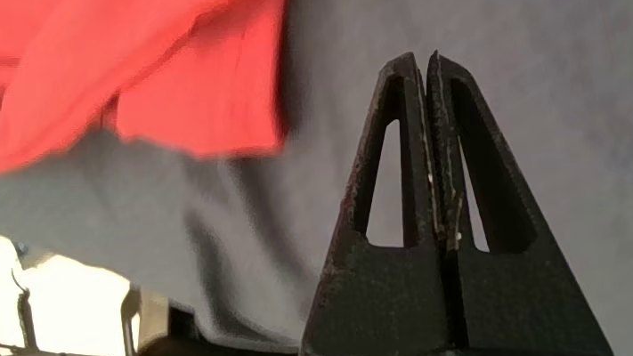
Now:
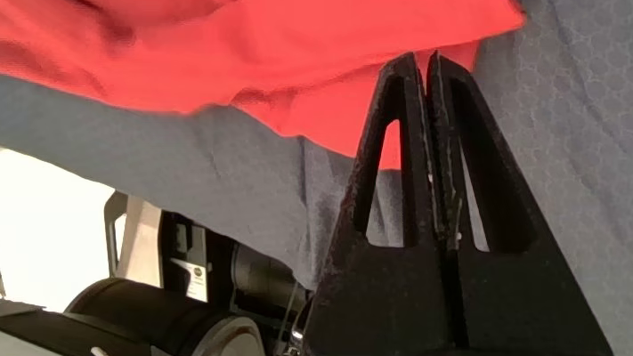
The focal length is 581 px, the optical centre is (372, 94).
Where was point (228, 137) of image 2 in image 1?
[109, 164]
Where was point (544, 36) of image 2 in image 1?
out of view
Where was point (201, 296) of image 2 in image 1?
out of view
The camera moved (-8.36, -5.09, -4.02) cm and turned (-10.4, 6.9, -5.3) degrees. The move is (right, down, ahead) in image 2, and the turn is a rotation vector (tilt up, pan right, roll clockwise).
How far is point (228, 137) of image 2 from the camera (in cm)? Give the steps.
In image 1: (109, 164)
Lens distortion: small
Corrected for the turn = (109, 164) rotated by (10.4, -6.9, 5.3) degrees = (19, 30)
Shift in x = 19 - 228 = -209 px
Pixels from centre = 19 - 372 = -353 px
Depth = (focal length * move right - pixels from centre * move ahead) / shift = (581 * (-8.36) - (-353) * (-4.02)) / (-209) = (-4857.16 - 1419.06) / (-209) = -6276.22 / (-209) = 30.0 cm
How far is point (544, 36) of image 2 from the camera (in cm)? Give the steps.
In image 1: out of view, so can't triangulate
Depth by eye: about 21.2 cm
